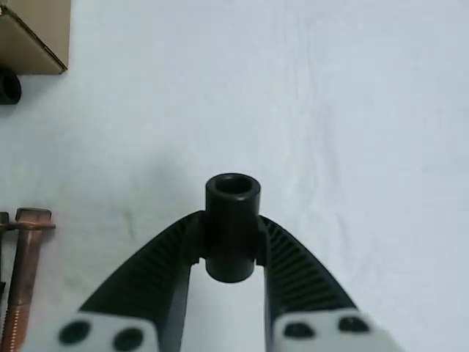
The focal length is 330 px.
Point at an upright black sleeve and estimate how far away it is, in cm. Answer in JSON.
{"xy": [232, 213], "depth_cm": 11.7}
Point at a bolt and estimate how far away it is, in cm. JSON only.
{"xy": [26, 272], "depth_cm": 16.1}
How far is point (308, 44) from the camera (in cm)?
18.9
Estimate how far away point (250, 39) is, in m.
0.189
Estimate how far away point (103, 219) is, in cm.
17.0
